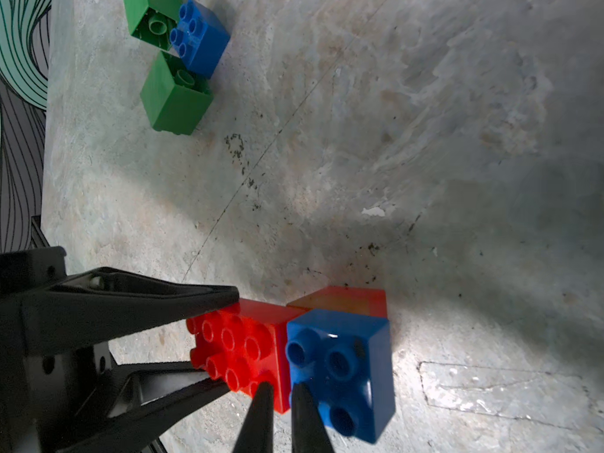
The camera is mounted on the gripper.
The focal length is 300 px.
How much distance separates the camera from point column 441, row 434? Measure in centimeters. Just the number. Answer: 13.7
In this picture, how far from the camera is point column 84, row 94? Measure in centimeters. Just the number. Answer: 34.5
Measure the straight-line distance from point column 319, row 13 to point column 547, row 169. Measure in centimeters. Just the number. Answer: 12.8
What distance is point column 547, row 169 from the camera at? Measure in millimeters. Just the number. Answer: 116
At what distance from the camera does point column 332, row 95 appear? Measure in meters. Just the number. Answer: 0.161
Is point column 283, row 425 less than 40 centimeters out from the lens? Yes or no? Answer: yes
